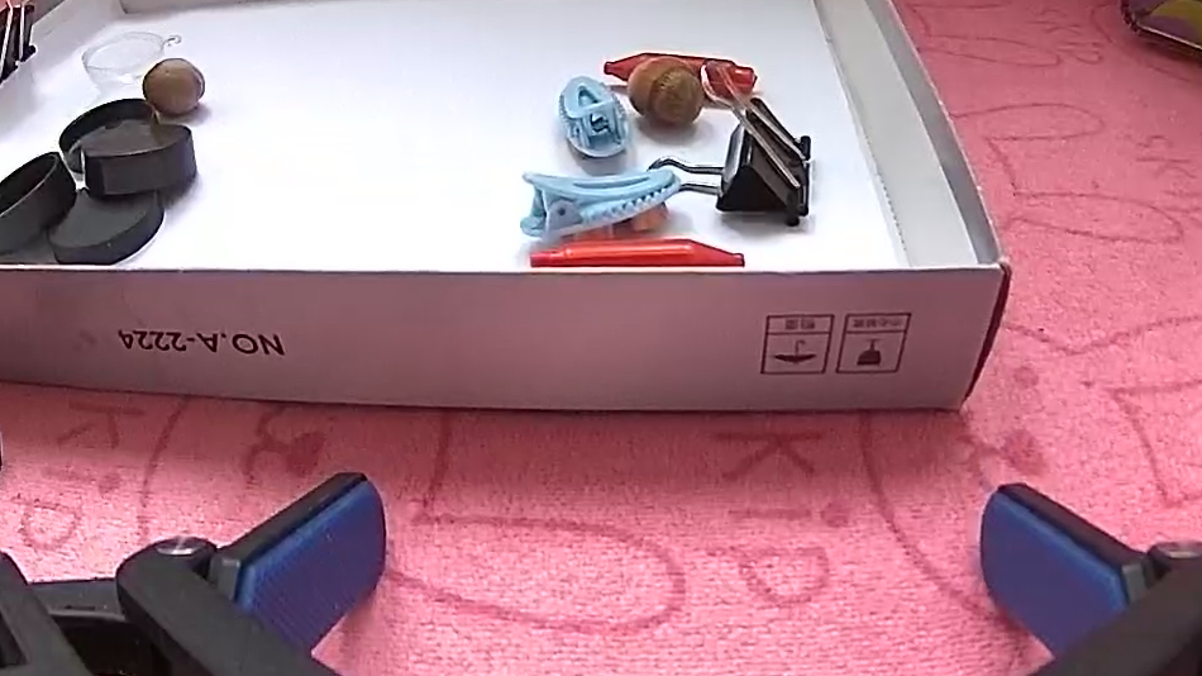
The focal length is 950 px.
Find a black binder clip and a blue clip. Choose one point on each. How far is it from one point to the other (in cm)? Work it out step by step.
Black binder clip: pixel (3, 43), depth ≈ 26.2 cm
Blue clip: pixel (564, 204), depth ≈ 21.4 cm
Difference in the image plane ≈ 22.3 cm
Depth difference = 26.2 − 21.4 = 4.8 cm
Straight-line distance = √(difference in the image plane² + depth difference²) = √(22.3² + 4.8²) = 22.8 cm
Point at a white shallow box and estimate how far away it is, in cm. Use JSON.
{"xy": [389, 61], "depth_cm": 30.0}
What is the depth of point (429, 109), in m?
0.272
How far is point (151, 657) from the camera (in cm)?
7.6
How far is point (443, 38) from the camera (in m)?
0.312
